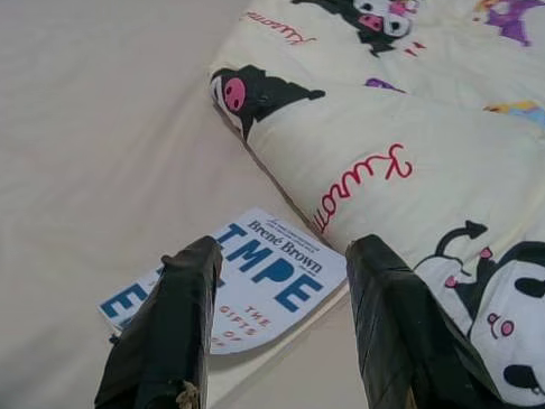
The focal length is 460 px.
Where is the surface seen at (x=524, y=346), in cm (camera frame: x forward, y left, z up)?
(33.5, -17.5, -9.9)

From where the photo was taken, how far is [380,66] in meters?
0.68

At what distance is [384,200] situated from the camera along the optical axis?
0.43 m

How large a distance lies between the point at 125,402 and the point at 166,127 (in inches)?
22.86

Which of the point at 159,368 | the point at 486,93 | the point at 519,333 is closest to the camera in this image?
the point at 159,368

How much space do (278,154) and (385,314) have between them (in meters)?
0.44

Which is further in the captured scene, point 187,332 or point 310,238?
point 310,238

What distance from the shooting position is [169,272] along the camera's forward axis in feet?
0.28

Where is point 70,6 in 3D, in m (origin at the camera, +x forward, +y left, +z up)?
(0.847, 0.388, 0.381)

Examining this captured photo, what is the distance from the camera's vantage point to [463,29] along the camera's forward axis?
790 mm

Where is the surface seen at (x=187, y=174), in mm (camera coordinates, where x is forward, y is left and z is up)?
(555, 104, 37)

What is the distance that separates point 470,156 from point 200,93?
1.276 ft

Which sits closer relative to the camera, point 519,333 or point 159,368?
point 159,368

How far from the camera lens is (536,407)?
0.33m

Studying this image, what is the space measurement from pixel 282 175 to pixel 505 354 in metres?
0.28

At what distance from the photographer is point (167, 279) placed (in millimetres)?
81

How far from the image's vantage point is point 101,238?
478 millimetres

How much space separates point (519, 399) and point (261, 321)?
0.640 feet

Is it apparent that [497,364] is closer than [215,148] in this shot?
Yes

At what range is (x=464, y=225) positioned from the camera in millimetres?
396

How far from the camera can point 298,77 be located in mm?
614

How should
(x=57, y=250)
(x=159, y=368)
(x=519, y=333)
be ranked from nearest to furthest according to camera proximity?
(x=159, y=368), (x=519, y=333), (x=57, y=250)

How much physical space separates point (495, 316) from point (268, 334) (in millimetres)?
173
